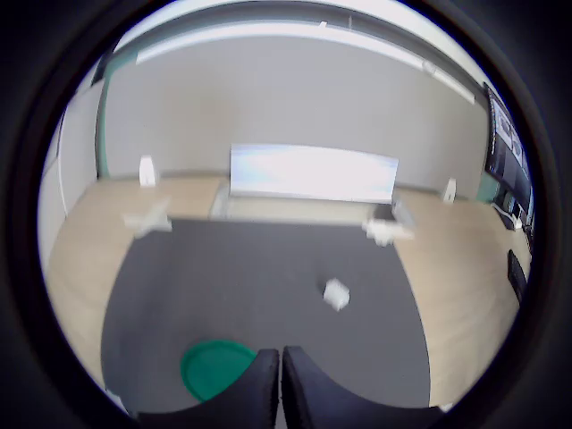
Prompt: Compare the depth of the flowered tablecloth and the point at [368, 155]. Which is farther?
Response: can't see any flowered tablecloth

Prompt: Identify whichever of the green lid and the point at [247, 308] lies farther from the camera.
Response: the point at [247, 308]

Prompt: How far away does the point at [311, 173] sit from the point where this was shot?
Response: 441 mm

Prompt: Quick check: how far is the point at [201, 51] from the point at [309, 306]?
Response: 426 mm

